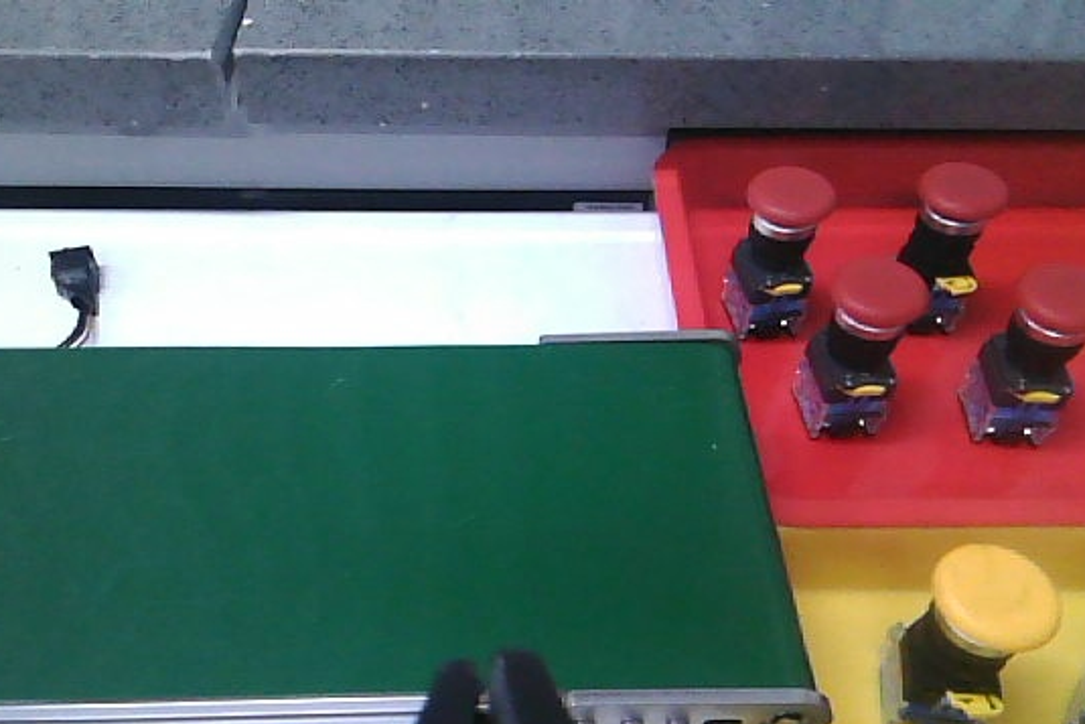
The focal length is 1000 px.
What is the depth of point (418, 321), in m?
0.498
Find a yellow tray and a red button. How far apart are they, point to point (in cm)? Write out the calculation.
Yellow tray: at (858, 578), depth ≈ 39.5 cm
Red button: at (789, 197), depth ≈ 43.2 cm
Offset across the image ≈ 16.1 cm
Depth offset = 43.2 − 39.5 = 3.7 cm
Straight-line distance = √(offset across the image² + depth offset²) = √(16.1² + 3.7²) = 16.5 cm
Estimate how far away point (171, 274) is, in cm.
51.8
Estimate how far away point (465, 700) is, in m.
0.100
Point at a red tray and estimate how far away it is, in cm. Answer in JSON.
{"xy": [1073, 183], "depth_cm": 53.2}
